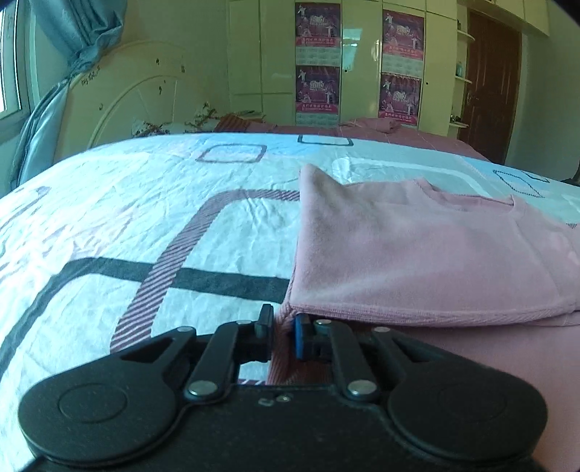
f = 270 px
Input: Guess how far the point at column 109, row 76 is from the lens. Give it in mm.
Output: Approximately 753 mm
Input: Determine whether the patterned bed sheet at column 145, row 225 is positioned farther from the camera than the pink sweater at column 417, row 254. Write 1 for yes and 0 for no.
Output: 1
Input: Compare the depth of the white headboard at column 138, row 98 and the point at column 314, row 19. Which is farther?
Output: The point at column 314, row 19
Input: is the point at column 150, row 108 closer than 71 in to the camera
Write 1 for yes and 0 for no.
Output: 1
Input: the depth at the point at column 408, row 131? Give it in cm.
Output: Approximately 162.4 cm
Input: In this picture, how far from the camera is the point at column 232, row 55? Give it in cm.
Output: Approximately 196.6 cm
